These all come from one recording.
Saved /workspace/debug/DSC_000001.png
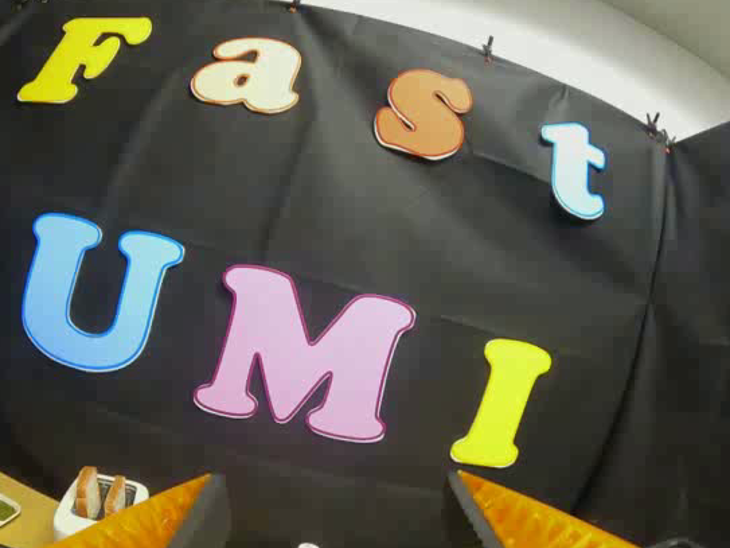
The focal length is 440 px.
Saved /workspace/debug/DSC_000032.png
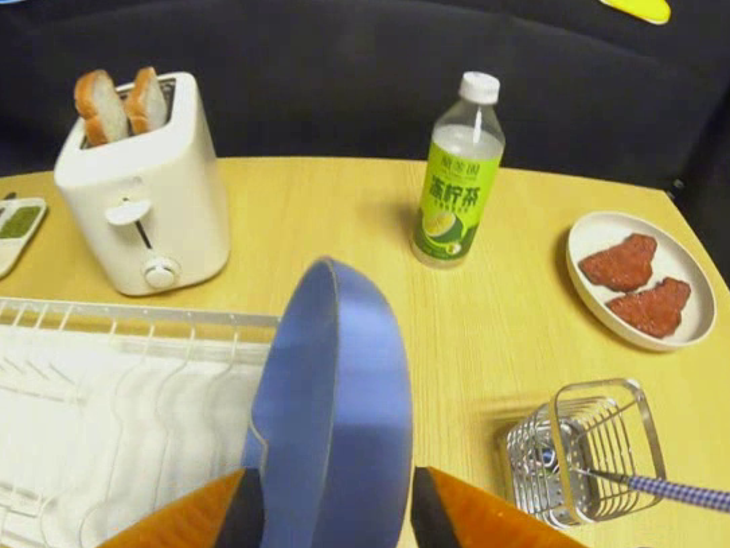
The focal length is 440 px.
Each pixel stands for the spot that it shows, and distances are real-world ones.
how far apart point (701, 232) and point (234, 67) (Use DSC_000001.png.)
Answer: 121.2 cm
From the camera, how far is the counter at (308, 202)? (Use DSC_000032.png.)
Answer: 50.9 cm
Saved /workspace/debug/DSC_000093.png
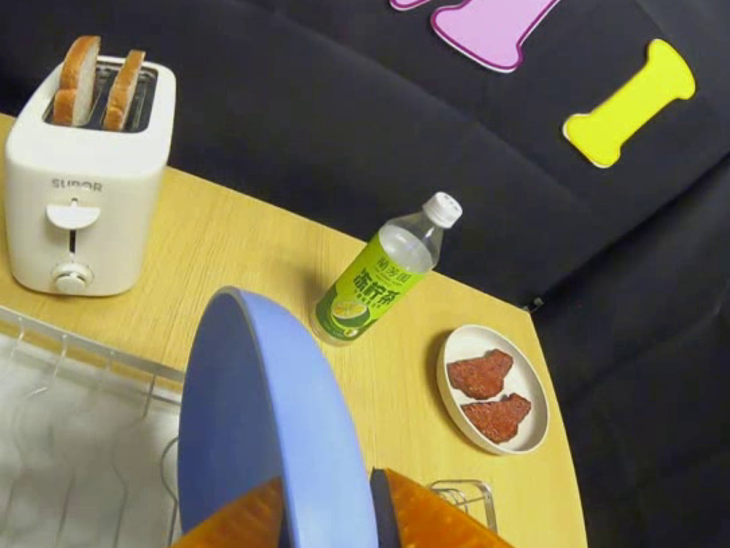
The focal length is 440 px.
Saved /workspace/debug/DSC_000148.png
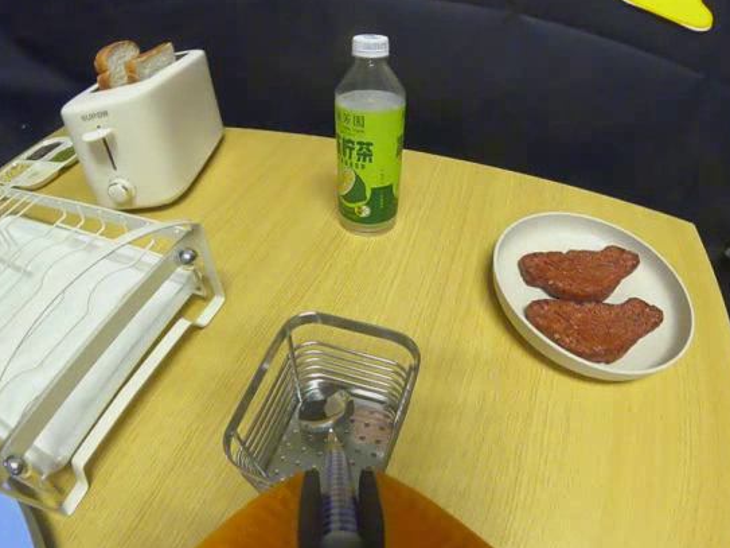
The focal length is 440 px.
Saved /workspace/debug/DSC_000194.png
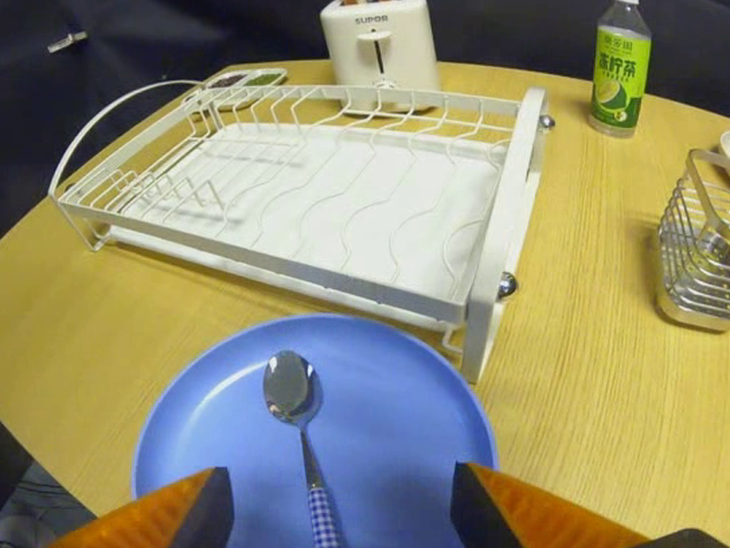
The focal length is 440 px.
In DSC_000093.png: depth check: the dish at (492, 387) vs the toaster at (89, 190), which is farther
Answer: the dish
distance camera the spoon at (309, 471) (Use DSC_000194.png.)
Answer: 21.7 cm
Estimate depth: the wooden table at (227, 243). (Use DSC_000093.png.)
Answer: 49.2 cm
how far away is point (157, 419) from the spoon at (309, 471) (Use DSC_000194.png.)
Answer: 9.8 cm
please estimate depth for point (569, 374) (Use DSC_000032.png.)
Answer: 36.8 cm
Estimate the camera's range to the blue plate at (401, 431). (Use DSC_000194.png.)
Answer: 23.1 cm
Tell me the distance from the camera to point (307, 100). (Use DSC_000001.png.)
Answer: 84.6 cm
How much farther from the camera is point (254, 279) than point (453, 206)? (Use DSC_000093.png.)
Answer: 9.9 cm
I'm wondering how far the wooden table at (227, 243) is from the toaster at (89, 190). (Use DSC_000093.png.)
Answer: 24.1 cm
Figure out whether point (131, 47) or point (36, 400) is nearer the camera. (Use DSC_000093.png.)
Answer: point (36, 400)
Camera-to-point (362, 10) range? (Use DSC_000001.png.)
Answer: 96.0 cm
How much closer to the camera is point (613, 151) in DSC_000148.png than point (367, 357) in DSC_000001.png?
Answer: 20.7 cm
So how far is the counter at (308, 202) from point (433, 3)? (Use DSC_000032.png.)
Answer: 34.7 cm
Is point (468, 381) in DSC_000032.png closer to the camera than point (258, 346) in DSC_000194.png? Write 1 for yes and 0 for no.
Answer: 0
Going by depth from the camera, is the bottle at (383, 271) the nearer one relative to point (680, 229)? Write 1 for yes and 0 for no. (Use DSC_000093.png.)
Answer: 1
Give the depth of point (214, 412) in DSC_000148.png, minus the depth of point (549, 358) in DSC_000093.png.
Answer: -70.7 cm
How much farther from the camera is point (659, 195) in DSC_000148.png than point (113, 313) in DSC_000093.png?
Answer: 25.6 cm
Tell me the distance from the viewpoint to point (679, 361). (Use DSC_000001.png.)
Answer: 83.3 cm
